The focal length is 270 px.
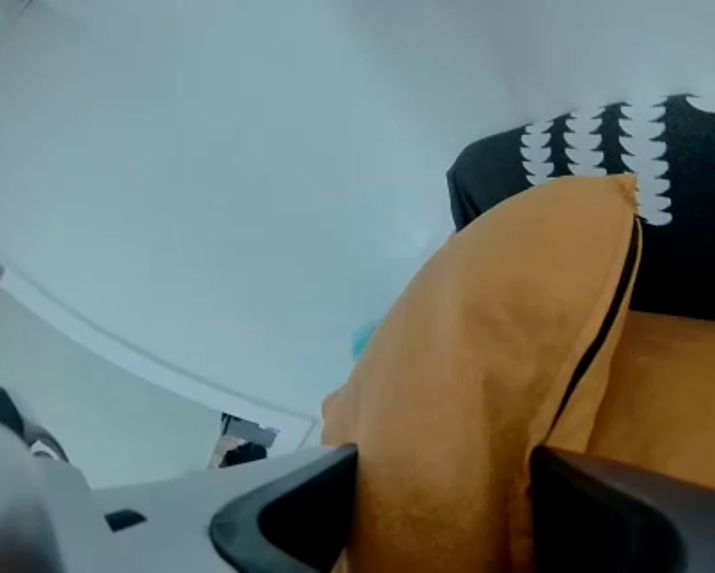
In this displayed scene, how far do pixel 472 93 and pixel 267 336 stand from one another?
93.3 cm

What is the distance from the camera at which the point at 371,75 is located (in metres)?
0.413

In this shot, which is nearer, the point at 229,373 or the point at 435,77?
the point at 435,77

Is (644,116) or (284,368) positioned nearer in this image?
(644,116)

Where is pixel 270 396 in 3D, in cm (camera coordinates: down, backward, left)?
(41.6, -102.3, 35.5)

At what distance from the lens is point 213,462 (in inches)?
45.05

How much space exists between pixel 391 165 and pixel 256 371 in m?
0.838

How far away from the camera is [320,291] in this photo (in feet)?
3.303

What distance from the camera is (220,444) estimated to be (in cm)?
113.0

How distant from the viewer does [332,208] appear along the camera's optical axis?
95.7 centimetres

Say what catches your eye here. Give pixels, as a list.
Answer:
- orange cushion (487, 350)

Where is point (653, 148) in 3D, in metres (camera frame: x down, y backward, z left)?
(-0.138, -0.133, -0.243)

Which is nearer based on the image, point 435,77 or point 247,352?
point 435,77

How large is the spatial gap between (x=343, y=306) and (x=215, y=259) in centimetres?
47.0

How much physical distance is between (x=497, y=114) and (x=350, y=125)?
0.378 metres

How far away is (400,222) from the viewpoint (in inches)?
38.25

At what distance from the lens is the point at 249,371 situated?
99.4 cm

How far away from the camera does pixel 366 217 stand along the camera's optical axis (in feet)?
3.219
